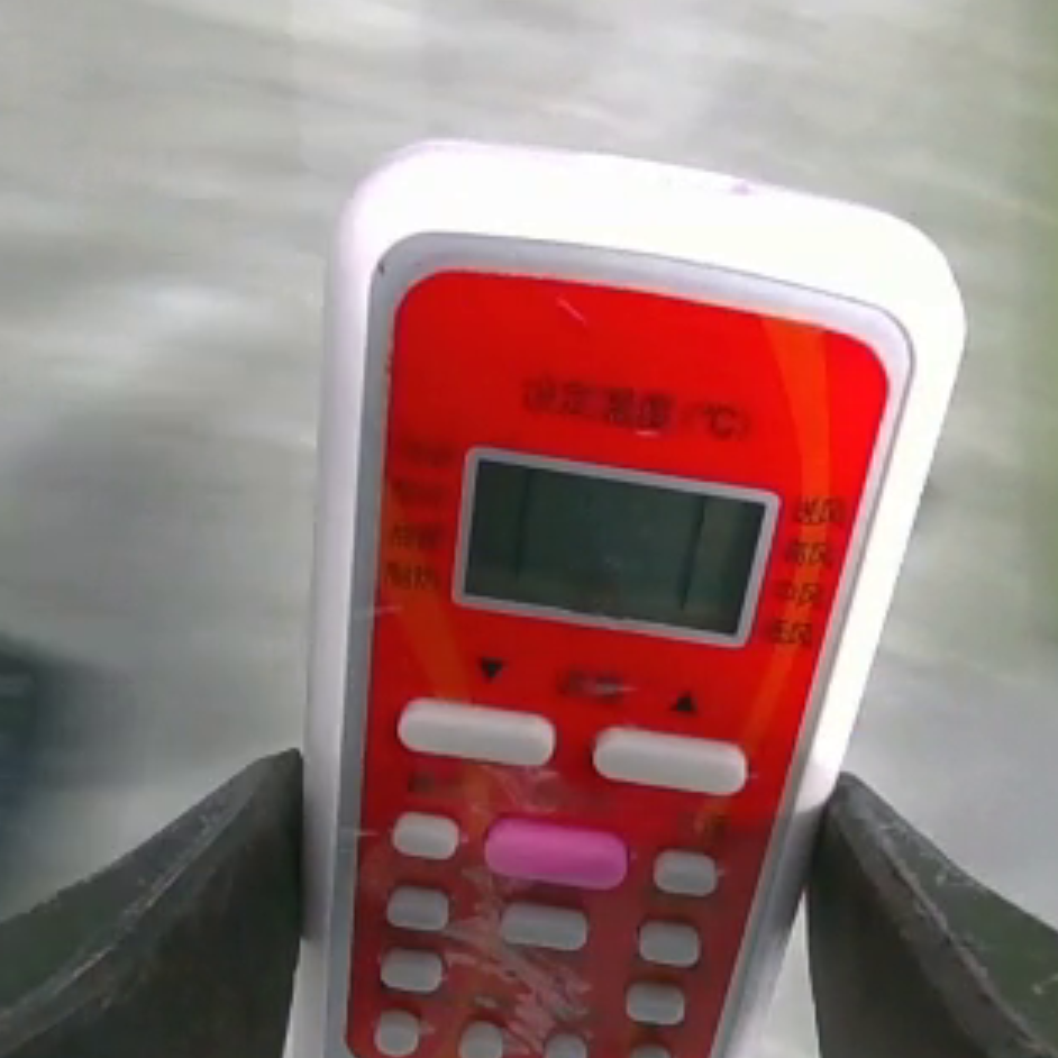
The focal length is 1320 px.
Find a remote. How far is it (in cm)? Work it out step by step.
Position in the image: (631, 547)
Edge pixels: (315, 662), (844, 744)
Size in the image = √((844 − 315)² + (744 − 662)²) = 535 px
Physical size ≈ 5.1 cm
Depth = focal length × physical size / size in the image = 1320 × 5.1 / 535 = 12.6 cm
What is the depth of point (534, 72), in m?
0.333
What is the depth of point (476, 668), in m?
0.123
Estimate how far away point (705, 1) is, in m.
0.383
